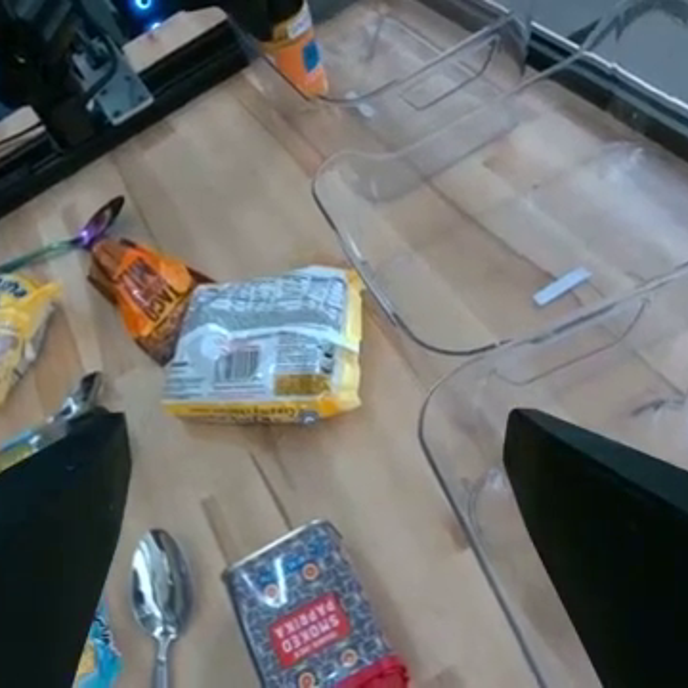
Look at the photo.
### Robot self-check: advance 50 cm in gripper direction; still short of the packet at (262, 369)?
no

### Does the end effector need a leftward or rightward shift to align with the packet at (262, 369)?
left

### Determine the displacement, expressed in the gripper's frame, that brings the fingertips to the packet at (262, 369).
1.8 cm left, 10.0 cm down, 26.6 cm forward

